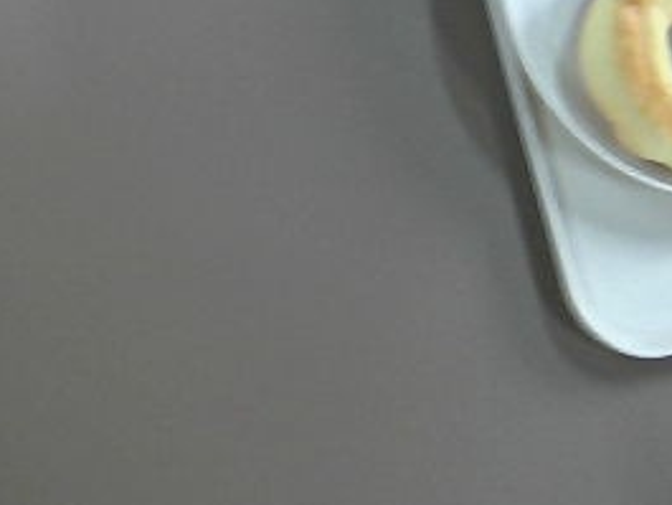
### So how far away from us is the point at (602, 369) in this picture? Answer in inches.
approx. 19.3 in

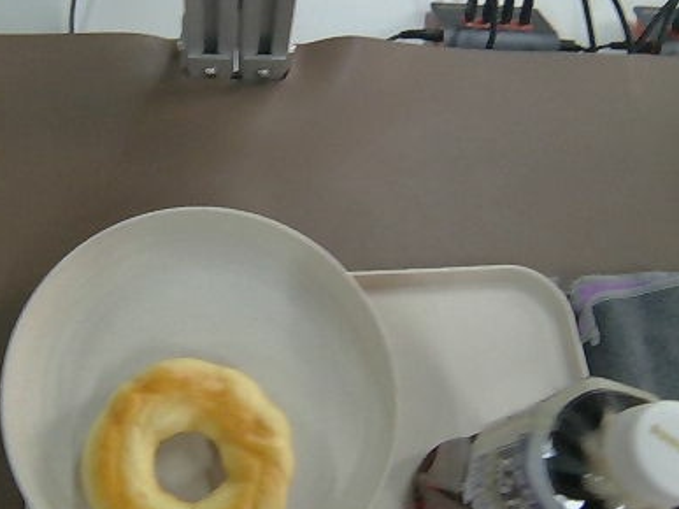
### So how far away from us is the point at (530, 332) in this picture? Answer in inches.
approx. 19.5 in

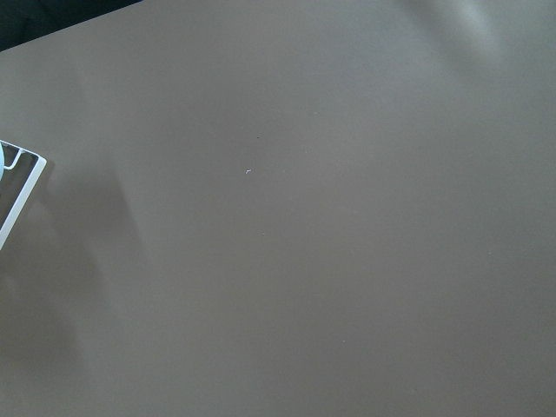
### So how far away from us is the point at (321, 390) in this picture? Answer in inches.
approx. 16.2 in

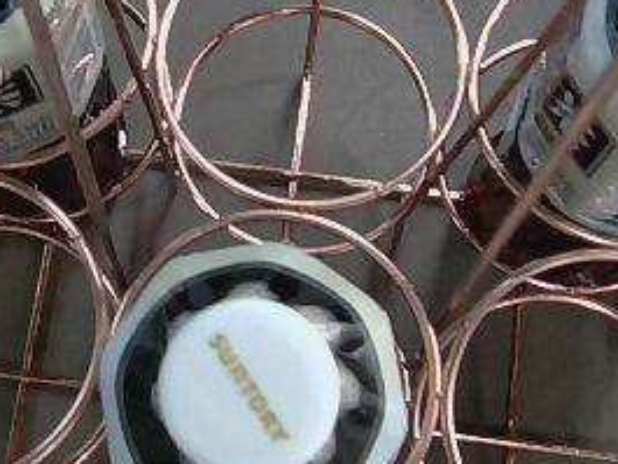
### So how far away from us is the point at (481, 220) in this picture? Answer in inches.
approx. 14.0 in

